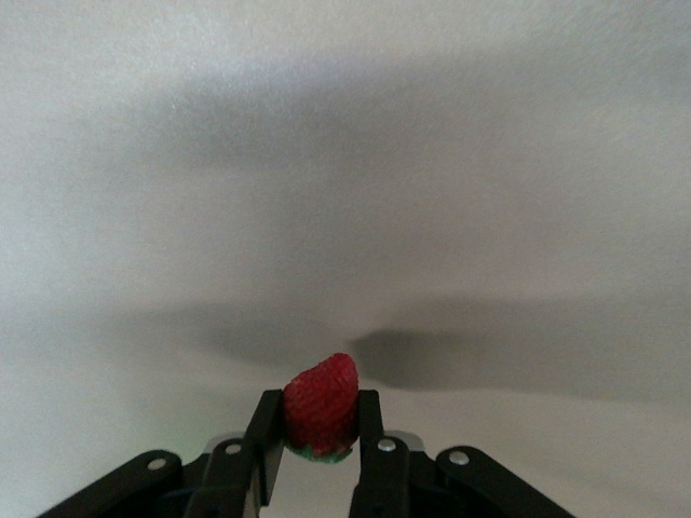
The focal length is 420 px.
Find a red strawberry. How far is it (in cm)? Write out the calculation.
Location: (320, 398)
Edges: (320, 363), (320, 460)
Size in pixels = 460 - 363 = 97 px
Physical size ≈ 3.3 cm
Depth = focal length × physical size / size in pixels = 420 × 3.3 / 97 = 14.3 cm
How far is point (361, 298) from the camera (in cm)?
17.2
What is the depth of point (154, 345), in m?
0.23
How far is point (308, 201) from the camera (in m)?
0.16
